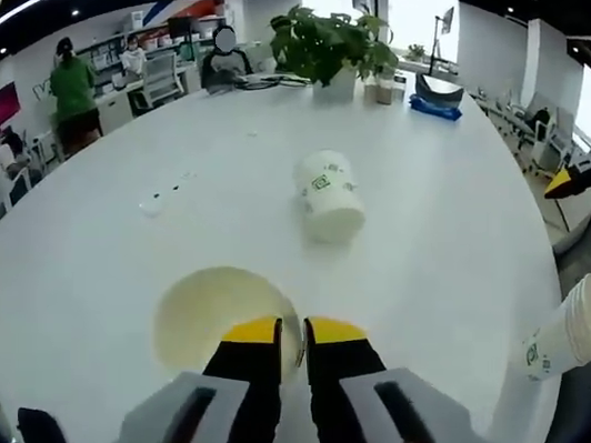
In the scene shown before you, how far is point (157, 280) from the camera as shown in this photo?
0.685ft

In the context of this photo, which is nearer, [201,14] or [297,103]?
[297,103]

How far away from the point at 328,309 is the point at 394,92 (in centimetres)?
74.3

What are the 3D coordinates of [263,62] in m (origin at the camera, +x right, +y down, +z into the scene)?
(-0.173, -0.883, 1.086)

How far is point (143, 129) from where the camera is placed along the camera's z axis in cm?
55.9

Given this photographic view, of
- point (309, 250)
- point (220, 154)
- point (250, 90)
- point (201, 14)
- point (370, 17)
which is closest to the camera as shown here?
point (309, 250)

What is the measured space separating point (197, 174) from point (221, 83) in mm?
620

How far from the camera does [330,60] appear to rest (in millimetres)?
528

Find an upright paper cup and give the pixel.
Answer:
(560, 339)

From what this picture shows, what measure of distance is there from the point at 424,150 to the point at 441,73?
3.148 m

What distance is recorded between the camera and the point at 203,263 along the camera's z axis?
227 mm

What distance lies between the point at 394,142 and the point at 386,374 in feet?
1.480

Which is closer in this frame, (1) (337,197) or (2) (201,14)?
(1) (337,197)

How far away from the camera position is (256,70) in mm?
1110

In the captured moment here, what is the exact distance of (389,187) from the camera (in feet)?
1.029

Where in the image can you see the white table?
[84,253]

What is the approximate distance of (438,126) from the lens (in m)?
0.509

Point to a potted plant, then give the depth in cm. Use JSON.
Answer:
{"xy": [326, 43], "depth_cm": 46.3}

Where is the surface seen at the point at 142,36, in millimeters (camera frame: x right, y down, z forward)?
(-3221, -3858, 2957)

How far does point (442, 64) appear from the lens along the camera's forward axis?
2251 millimetres
